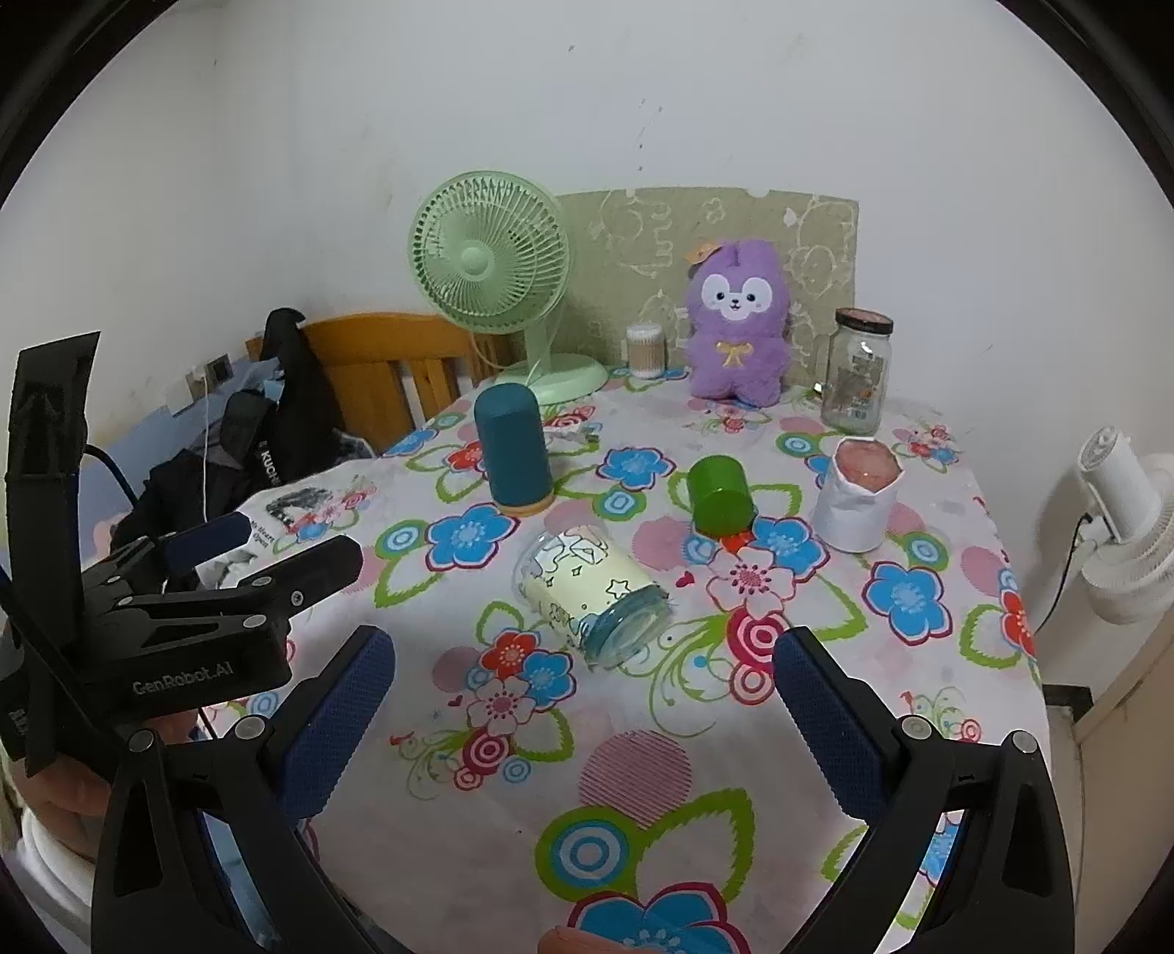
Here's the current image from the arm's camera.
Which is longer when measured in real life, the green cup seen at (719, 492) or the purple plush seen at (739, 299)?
the purple plush
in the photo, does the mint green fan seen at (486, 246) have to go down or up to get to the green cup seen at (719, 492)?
down
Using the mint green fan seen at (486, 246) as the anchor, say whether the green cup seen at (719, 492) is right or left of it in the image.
right
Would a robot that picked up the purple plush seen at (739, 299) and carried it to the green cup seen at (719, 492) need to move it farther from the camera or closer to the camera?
closer
